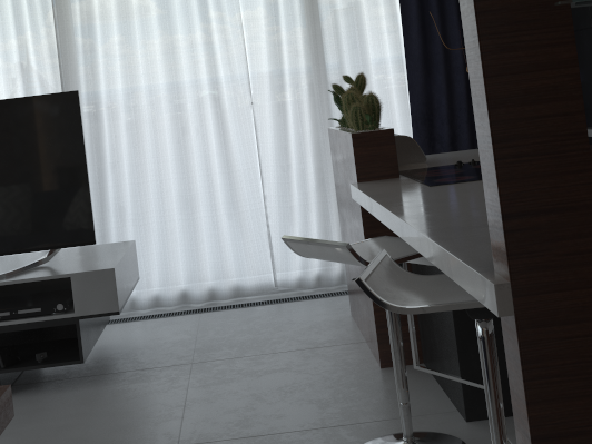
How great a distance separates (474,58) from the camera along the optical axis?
6.04 ft

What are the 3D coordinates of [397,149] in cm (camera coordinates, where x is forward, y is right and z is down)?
(463, 48, -34)

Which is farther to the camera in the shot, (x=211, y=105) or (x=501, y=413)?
(x=211, y=105)

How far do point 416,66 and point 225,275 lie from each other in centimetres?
166

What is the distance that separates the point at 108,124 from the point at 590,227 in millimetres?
4262

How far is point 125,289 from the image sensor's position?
4.56 meters

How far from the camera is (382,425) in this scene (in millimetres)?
3499

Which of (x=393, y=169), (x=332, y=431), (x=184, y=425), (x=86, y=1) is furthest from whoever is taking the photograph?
(x=86, y=1)

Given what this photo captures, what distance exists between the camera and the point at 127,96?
18.7 ft

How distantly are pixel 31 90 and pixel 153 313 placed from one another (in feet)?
4.86

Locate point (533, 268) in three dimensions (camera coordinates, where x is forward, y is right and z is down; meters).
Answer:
(1.84, 0.43, 0.08)

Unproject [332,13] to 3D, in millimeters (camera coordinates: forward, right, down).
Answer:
(5711, 217, -1220)

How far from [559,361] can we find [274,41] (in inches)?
160

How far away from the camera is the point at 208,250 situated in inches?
231

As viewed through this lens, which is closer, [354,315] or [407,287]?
[407,287]

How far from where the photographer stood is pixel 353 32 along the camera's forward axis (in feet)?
18.7

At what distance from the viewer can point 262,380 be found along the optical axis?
420 cm

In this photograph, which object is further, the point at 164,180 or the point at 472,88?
the point at 164,180

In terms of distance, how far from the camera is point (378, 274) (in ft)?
8.13

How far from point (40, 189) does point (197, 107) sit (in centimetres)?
152

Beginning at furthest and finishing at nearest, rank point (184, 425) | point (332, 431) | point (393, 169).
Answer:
point (393, 169)
point (184, 425)
point (332, 431)

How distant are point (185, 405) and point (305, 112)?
7.67 feet

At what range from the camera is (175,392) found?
416cm
